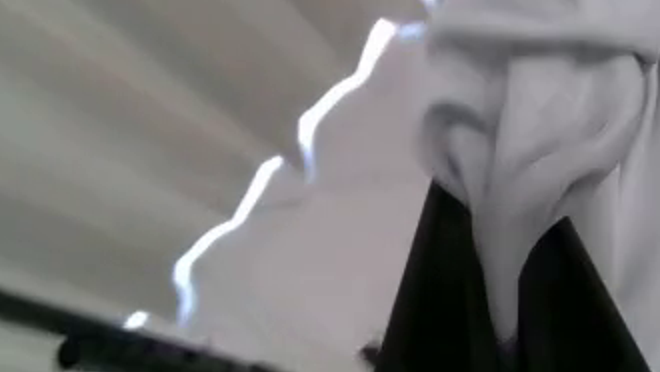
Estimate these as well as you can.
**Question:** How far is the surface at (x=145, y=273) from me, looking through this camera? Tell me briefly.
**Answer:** The range from the camera to the surface at (x=145, y=273) is 1382 millimetres.

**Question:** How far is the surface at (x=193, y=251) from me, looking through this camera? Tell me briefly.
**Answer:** The range from the camera to the surface at (x=193, y=251) is 1470 millimetres.

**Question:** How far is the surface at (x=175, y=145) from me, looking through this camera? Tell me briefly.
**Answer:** The range from the camera to the surface at (x=175, y=145) is 1281 millimetres.

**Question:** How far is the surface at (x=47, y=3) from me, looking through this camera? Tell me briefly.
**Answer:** The range from the camera to the surface at (x=47, y=3) is 1005 millimetres.

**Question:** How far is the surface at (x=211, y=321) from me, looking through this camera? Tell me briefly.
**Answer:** The range from the camera to the surface at (x=211, y=321) is 1399 millimetres.

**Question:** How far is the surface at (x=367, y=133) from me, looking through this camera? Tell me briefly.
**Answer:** The range from the camera to the surface at (x=367, y=133) is 1394 millimetres.

